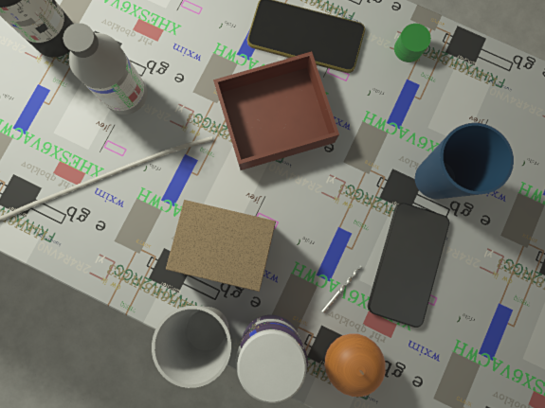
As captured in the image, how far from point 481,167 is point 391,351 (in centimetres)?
24.2

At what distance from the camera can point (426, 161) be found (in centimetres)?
51.7

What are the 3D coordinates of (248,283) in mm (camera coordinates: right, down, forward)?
(-26, 86, 475)

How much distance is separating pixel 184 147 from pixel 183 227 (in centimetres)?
12.6

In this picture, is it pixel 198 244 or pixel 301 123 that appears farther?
pixel 301 123

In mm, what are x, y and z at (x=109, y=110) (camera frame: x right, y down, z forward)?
(-212, -122, 571)

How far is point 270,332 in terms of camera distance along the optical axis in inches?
16.58

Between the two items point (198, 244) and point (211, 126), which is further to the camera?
point (211, 126)

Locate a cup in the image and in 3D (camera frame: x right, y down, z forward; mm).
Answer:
(191, 345), at (-97, 170, 525)

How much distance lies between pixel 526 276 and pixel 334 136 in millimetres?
295

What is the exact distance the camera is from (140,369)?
1259 millimetres

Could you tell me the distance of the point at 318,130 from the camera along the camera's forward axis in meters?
0.568

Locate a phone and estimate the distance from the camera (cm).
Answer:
(306, 34), 58.0 cm

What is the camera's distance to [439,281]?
1.796 feet

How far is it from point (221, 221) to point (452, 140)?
0.274 m

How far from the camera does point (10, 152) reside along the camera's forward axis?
561mm

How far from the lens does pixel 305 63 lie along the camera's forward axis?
1.855ft

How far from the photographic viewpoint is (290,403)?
49.34 inches
